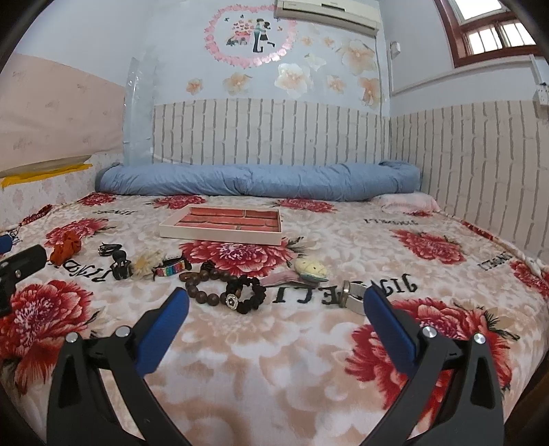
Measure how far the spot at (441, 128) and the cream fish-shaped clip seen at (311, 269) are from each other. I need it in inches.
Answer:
46.6 inches
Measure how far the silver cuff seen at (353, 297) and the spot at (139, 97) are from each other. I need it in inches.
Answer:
71.3 inches
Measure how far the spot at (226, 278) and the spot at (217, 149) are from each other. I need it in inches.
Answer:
48.8 inches
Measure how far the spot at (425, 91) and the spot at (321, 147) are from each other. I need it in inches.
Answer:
34.3 inches
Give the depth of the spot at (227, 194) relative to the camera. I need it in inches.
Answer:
41.3 inches
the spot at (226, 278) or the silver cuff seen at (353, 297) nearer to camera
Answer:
The silver cuff seen at (353, 297)
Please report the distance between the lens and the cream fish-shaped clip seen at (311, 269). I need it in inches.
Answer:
13.7 inches
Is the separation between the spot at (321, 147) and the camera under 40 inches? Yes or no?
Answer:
No
